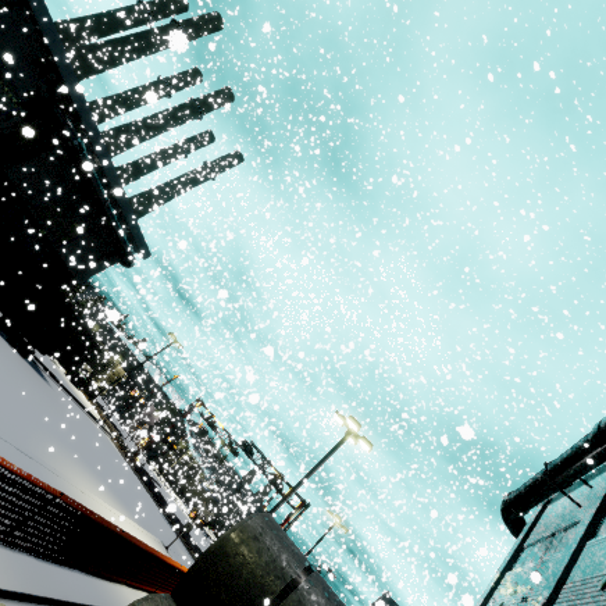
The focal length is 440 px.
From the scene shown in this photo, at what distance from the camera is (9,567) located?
26.8ft

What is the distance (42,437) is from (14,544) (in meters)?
11.2

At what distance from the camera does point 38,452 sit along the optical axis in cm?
1654

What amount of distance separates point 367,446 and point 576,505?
29.7ft

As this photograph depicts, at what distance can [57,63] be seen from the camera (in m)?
25.2

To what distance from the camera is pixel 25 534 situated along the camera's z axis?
883 centimetres

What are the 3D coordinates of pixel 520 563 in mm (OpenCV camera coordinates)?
(10063, 11838, 20246)

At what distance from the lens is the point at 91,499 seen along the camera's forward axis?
1734 centimetres

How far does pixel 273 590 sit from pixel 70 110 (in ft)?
90.8

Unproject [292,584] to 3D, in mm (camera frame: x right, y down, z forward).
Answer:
(-102, 4208, 7005)

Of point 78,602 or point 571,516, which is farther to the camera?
point 571,516

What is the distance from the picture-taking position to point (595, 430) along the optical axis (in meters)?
14.6

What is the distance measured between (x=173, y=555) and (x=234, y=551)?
22580 mm

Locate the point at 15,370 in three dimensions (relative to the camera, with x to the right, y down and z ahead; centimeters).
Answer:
(-1399, 321, 2359)

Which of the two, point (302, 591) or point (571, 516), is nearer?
point (302, 591)

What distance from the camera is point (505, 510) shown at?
22.2 metres

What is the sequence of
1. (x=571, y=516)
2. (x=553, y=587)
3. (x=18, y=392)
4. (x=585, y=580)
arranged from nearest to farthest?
(x=585, y=580)
(x=553, y=587)
(x=571, y=516)
(x=18, y=392)

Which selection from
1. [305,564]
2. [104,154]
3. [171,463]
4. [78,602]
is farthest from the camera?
[171,463]

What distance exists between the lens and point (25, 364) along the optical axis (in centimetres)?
2774

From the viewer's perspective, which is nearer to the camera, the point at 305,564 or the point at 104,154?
the point at 305,564

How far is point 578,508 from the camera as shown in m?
17.5

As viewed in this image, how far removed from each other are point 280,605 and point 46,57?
29.8 meters

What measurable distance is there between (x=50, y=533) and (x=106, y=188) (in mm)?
28640
